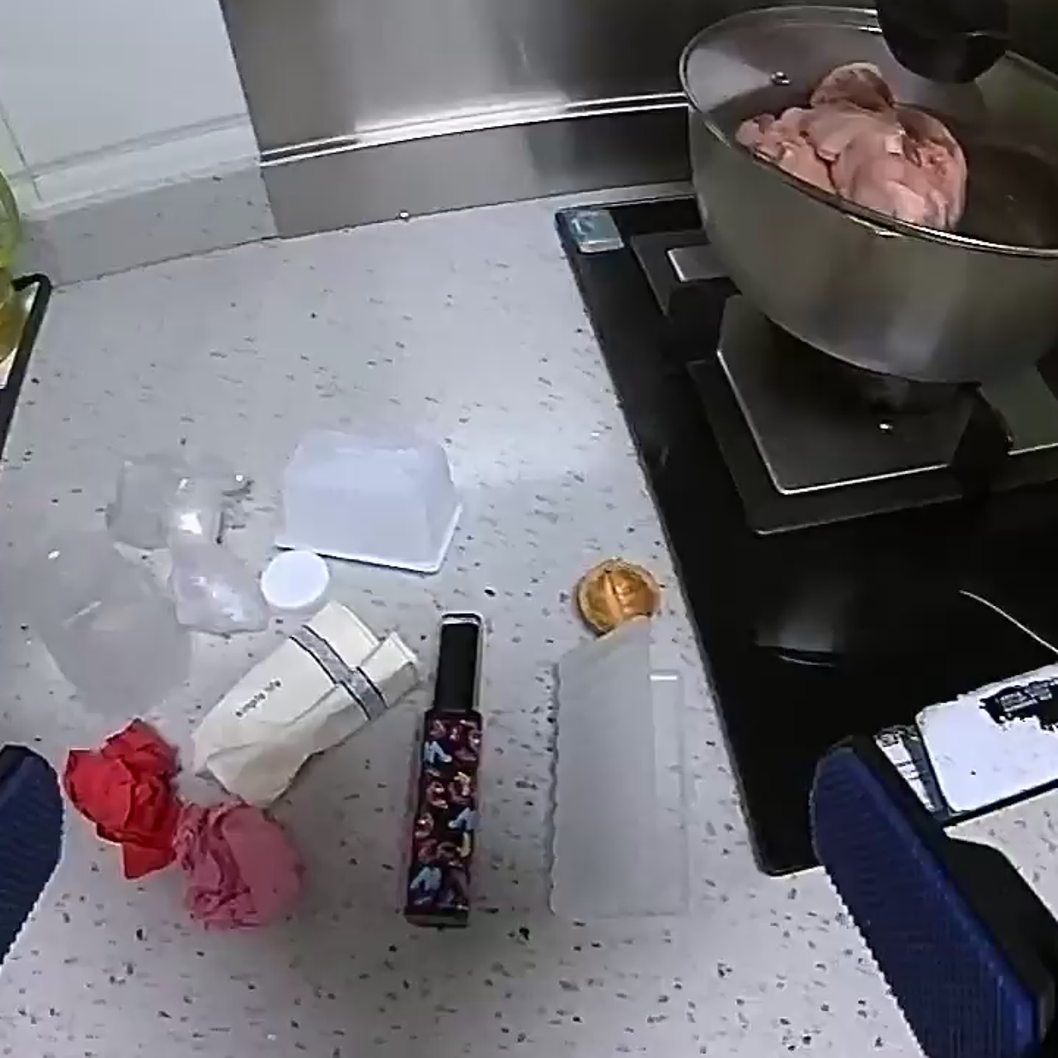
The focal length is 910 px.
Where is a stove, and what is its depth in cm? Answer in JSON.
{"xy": [1019, 490], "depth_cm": 38.3}
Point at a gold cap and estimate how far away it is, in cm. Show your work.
Position in the image: (618, 596)
Edges: (572, 609), (657, 579)
Span in pixels = √((657 − 572)² + (609 − 579)²) = 90 px
Real span ≈ 3.9 cm
Depth = focal length × real span / span in pixels = 910 × 3.9 / 90 = 39.4 cm
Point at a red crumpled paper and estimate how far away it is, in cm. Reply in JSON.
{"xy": [126, 794], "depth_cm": 31.5}
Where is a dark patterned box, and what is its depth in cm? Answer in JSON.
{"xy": [449, 813], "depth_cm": 31.7}
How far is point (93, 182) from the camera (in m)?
0.545
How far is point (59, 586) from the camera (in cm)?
43.1
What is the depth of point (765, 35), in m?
0.403
